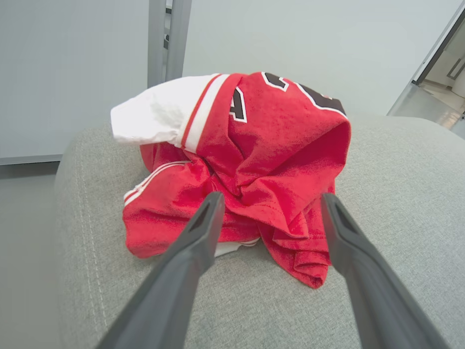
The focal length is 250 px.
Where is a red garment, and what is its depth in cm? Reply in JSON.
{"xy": [264, 136], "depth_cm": 18.6}
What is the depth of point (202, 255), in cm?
8.2
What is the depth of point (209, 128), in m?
0.192
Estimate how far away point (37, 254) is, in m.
0.464
